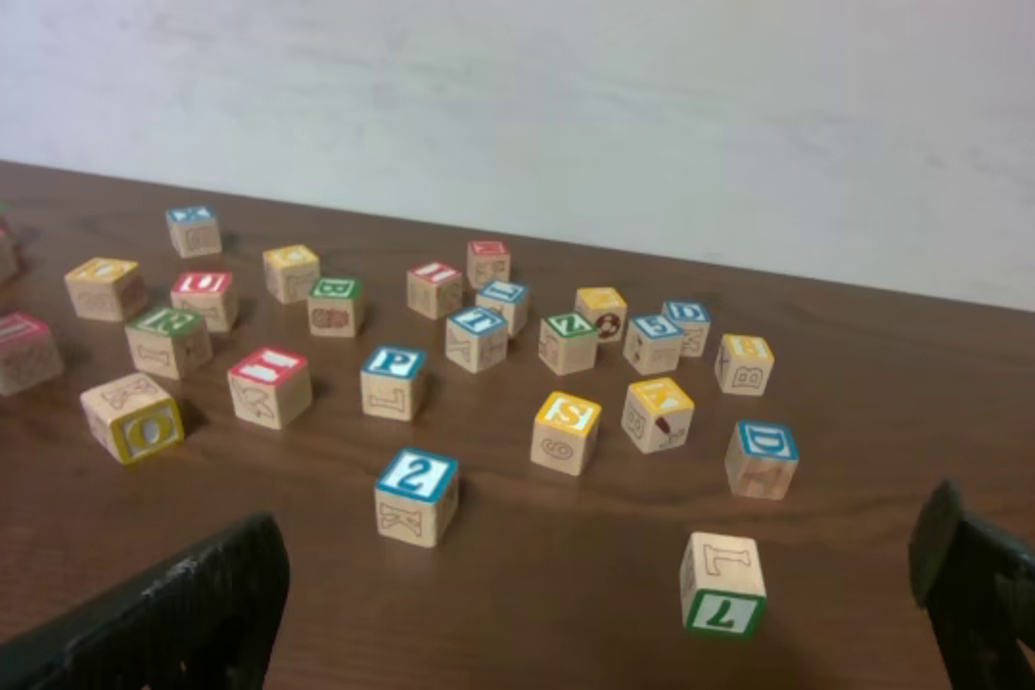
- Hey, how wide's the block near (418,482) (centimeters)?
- 4 cm
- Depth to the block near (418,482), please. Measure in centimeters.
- I'd estimate 28 cm.
